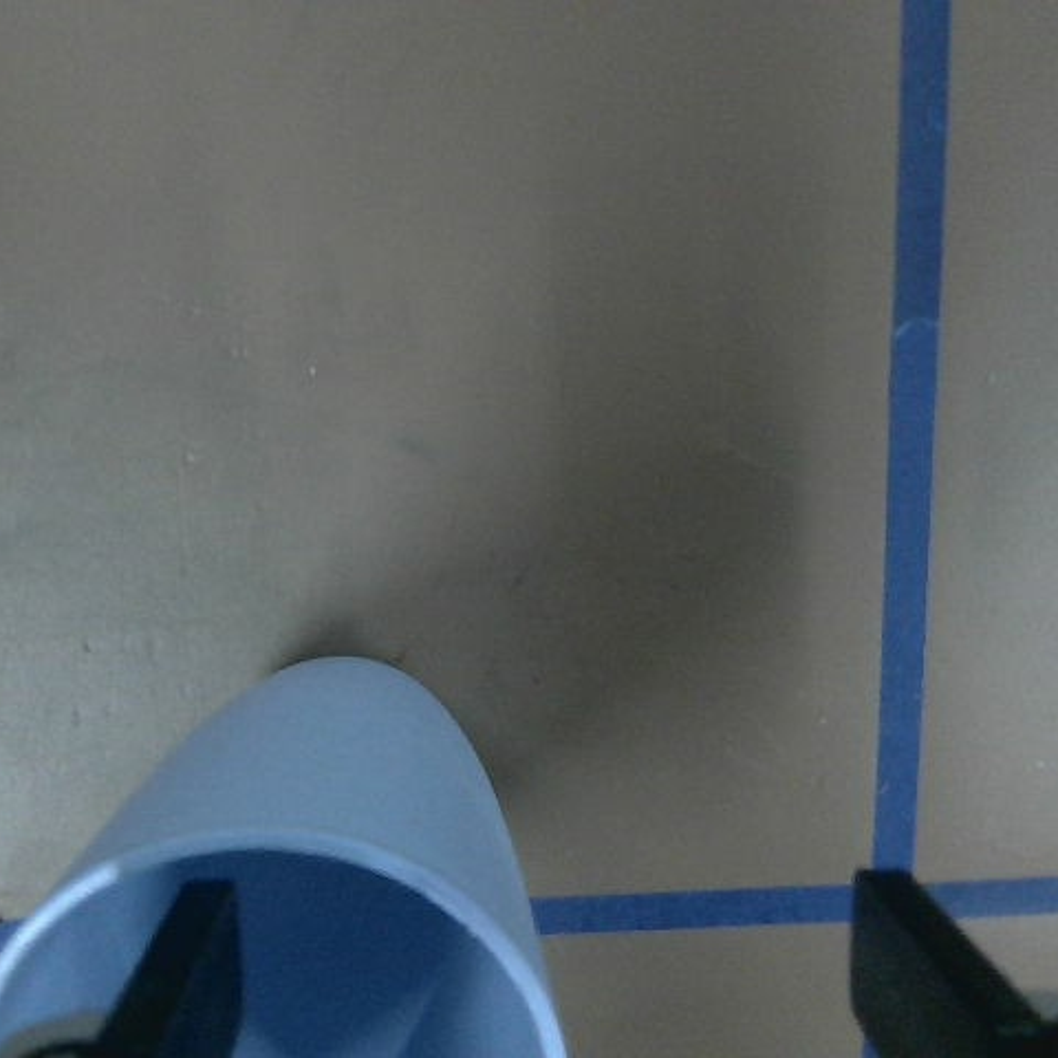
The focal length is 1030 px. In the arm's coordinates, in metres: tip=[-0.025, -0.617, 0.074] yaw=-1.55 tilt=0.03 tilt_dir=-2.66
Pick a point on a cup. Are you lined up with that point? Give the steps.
Cup: at (336, 774)
Where the gripper would land: (538, 898)
Error right in the picture ≈ -0.031 m
Error up in the picture ≈ 0.021 m
Picture right, in the arm's axes = (cos(yaw), sin(yaw)) = (cos(-1.55), sin(-1.55)) = (0.021, -1.000)
Picture up, in the arm's axes = (-sin(yaw), cos(yaw)) = (1.000, 0.021)
Move = error right · picture right + error up · picture up = -0.031 · (0.021, -1.000) + 0.021 · (1.000, 0.021) = (0.020, 0.031) m
New position = tip + move = (-0.025, -0.617) + (0.020, 0.031) = (-0.005, -0.586) m
Distance to move = √(0.020² + 0.031²) = 0.037 m
Lined up (within 0.02 m)? 0.037 ≥ 0.02, so no
